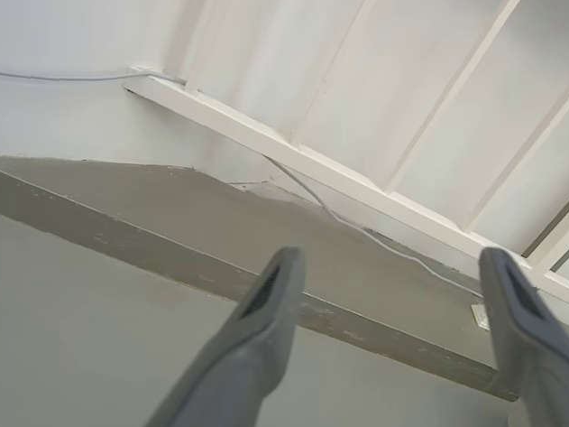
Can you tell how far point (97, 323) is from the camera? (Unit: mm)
approx. 668 millimetres
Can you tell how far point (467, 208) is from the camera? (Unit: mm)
approx. 1076 millimetres
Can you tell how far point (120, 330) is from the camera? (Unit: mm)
approx. 672 millimetres
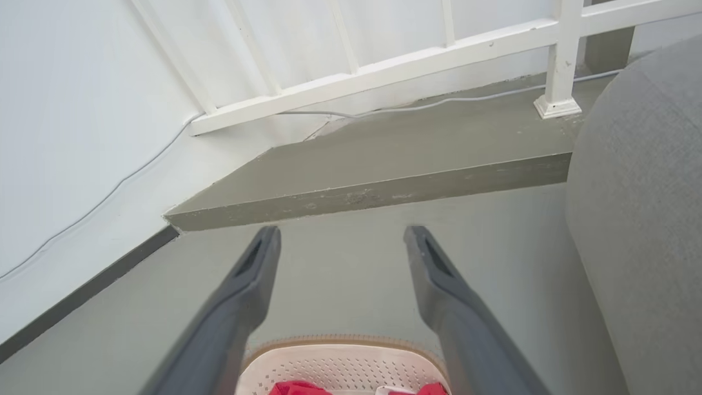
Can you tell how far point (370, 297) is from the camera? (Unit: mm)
approx. 564 millimetres
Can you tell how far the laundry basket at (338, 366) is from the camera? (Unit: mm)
approx. 405 millimetres
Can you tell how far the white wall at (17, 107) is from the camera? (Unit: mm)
approx. 587 millimetres
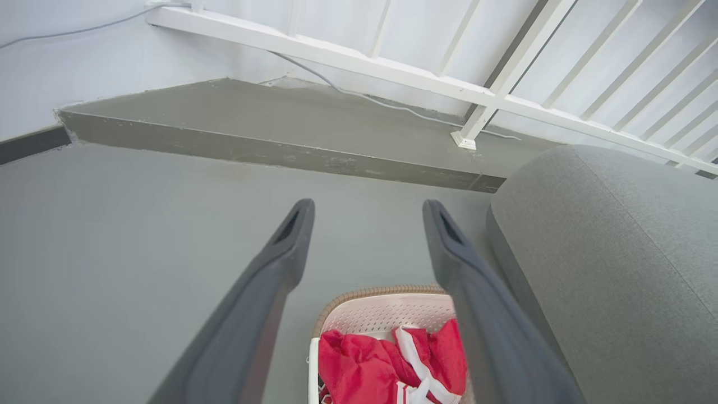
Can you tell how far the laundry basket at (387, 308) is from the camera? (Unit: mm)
approx. 422 millimetres
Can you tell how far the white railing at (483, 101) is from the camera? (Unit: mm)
approx. 773 millimetres
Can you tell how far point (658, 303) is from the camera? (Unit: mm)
approx. 349 millimetres
